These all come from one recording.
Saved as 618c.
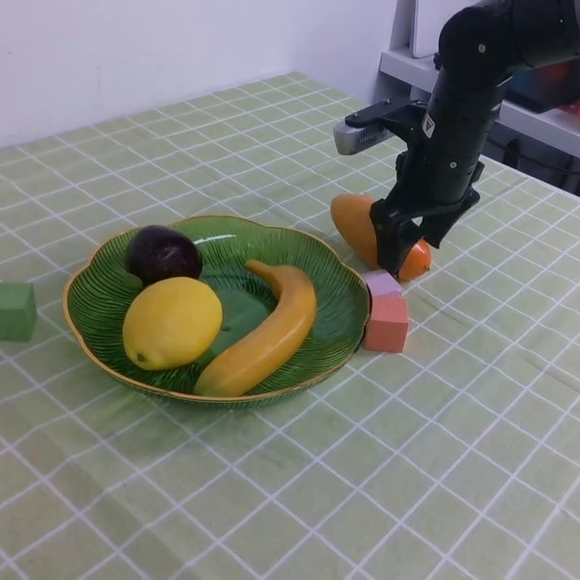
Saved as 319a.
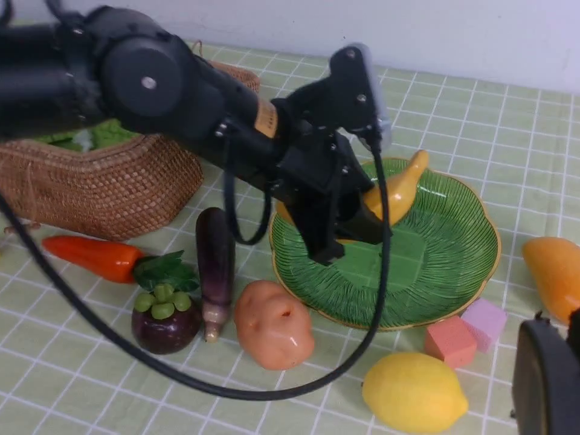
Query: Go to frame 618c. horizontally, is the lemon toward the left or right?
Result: Left.
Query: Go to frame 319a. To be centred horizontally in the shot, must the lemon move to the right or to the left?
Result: Left.
